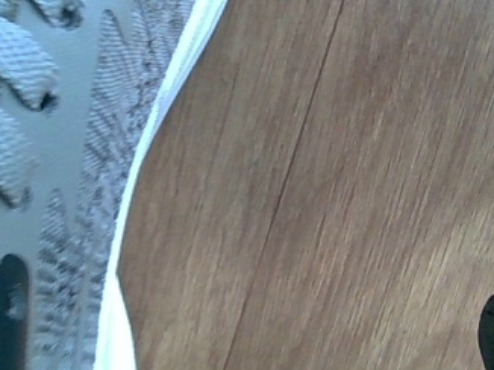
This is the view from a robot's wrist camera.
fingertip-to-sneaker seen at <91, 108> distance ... 4.0 centimeters
